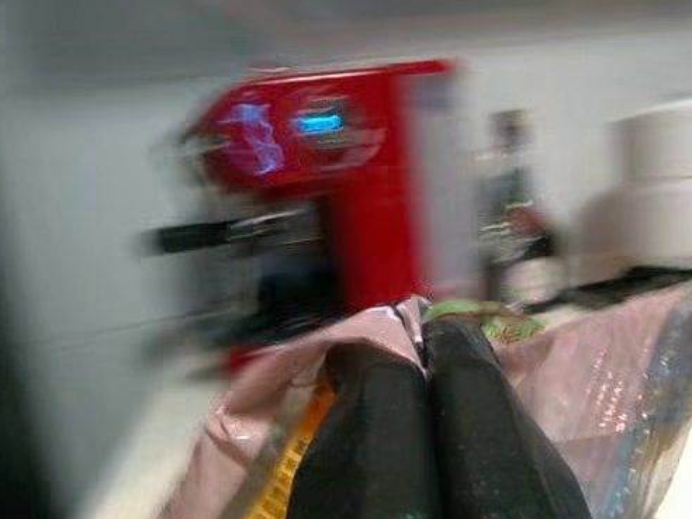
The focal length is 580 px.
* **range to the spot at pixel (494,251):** 574 mm
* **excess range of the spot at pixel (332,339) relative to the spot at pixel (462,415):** 28 mm
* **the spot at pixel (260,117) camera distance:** 458 mm
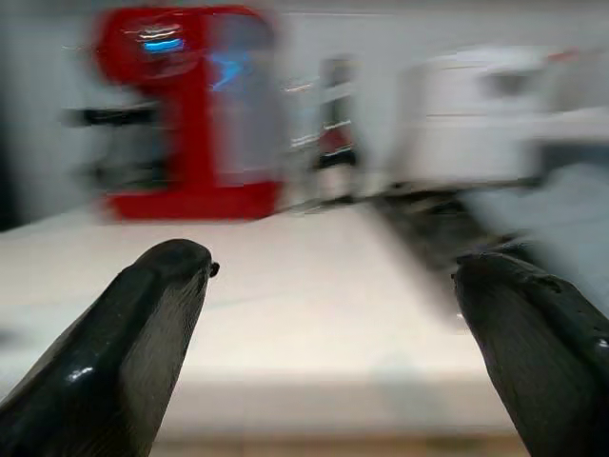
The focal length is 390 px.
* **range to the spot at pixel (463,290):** 99 mm
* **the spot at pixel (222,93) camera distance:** 472 mm
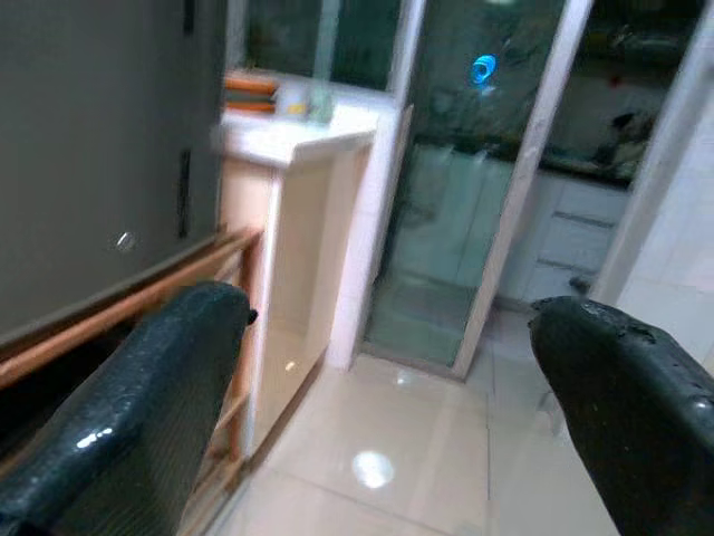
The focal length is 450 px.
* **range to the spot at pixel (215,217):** 700 mm
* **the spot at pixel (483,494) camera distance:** 1056 mm
